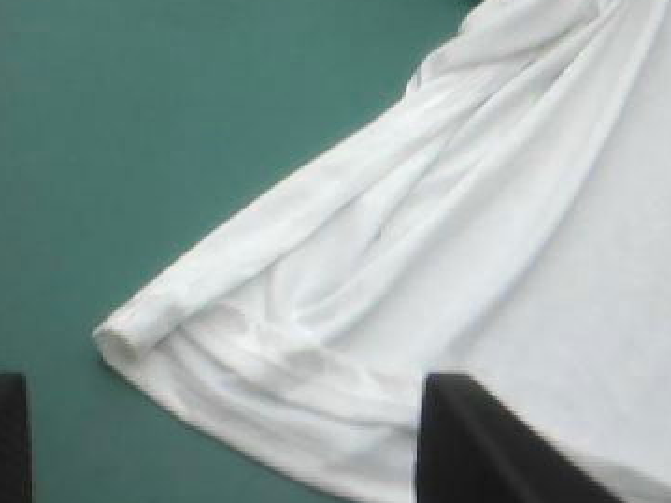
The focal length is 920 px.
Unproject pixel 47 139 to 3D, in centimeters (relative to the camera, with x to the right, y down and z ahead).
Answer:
(-16.6, -6.5, 51.6)

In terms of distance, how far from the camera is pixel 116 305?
47.3cm

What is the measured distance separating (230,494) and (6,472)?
1.139 feet

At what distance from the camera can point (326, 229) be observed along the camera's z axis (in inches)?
20.13

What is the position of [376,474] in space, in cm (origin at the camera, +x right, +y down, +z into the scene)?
(1.8, 10.5, 45.1)

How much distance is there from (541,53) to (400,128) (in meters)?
0.12

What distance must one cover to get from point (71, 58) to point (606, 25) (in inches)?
13.50

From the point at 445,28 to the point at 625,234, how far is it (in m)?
0.17

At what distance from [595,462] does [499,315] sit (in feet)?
0.27

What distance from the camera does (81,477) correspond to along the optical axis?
431mm

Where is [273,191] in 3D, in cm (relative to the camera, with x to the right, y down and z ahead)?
(-3.4, -3.3, 51.3)

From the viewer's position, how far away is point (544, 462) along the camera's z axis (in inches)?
3.85

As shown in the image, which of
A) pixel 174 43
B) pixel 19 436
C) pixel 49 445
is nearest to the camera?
pixel 19 436

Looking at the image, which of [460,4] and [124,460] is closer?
[124,460]

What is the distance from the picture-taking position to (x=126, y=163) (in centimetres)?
51.6

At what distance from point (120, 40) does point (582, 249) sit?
29.8 cm

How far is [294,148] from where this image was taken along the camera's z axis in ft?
1.76

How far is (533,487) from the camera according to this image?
0.09 metres

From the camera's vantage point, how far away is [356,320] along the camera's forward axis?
1.593ft

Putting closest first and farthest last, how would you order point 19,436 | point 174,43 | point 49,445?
point 19,436
point 49,445
point 174,43

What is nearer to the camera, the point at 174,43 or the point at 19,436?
the point at 19,436

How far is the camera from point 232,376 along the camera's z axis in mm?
461

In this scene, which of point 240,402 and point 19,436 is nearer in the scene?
point 19,436
